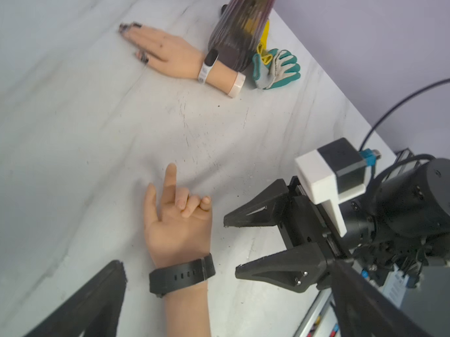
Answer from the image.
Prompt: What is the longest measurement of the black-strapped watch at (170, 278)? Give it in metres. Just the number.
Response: 0.070

